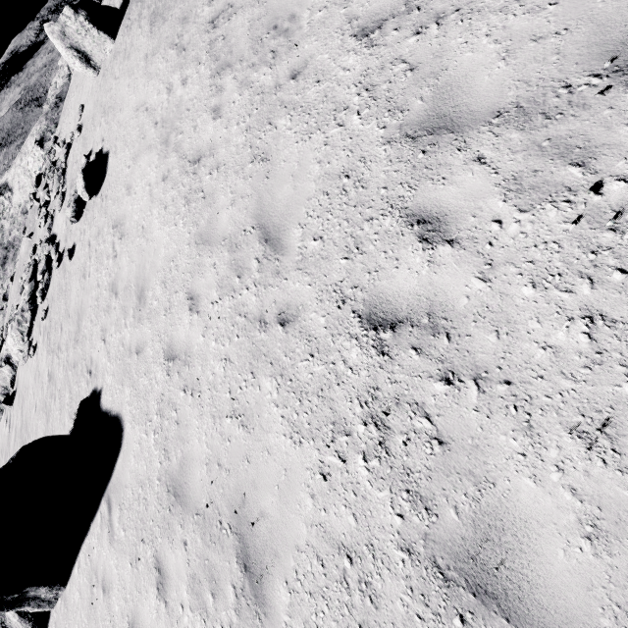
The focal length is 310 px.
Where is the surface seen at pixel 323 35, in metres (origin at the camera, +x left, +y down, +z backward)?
(-0.15, -4.43, -5.00)

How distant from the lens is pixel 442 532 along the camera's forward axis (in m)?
2.54

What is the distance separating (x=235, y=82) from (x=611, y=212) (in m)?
6.86

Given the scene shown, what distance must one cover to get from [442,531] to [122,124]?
14259 mm

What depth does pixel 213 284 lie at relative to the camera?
532cm

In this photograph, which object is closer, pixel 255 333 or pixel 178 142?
pixel 255 333

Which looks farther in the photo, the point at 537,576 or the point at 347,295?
the point at 347,295

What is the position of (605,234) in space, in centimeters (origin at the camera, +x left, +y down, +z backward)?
(-221, -61, -238)

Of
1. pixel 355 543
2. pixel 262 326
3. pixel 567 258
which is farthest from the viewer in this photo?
pixel 262 326

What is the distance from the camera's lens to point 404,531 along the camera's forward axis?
8.87ft

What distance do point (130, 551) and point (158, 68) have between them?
12.6 meters

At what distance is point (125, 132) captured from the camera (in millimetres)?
10570

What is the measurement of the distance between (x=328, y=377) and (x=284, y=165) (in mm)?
3353

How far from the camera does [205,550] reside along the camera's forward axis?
4.12 meters

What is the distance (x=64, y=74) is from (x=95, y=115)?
21.4 meters

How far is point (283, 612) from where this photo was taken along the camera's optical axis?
324 cm

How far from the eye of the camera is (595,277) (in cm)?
236

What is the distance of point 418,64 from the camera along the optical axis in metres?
3.74

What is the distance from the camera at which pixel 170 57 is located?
9289 millimetres

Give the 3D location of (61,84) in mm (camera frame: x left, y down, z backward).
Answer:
(21915, -19873, -27234)

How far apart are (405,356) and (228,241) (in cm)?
367

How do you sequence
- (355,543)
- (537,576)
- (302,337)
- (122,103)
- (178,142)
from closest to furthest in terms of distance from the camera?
1. (537,576)
2. (355,543)
3. (302,337)
4. (178,142)
5. (122,103)

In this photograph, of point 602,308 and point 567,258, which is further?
point 567,258
